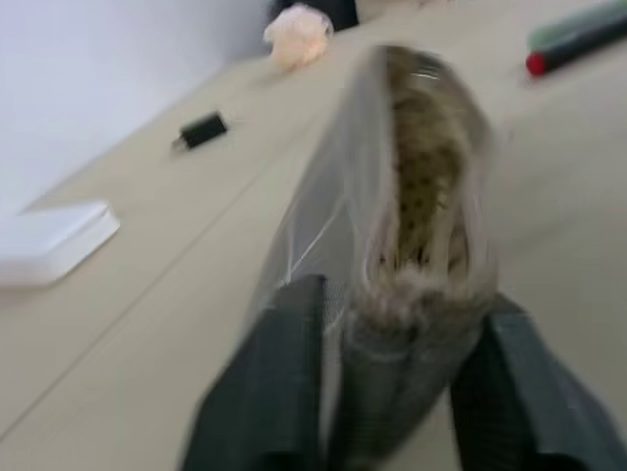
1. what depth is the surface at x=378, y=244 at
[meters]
0.067 meters
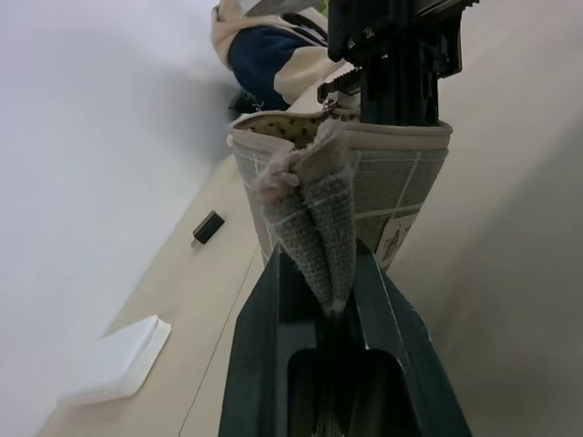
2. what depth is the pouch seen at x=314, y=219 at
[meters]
0.060 meters
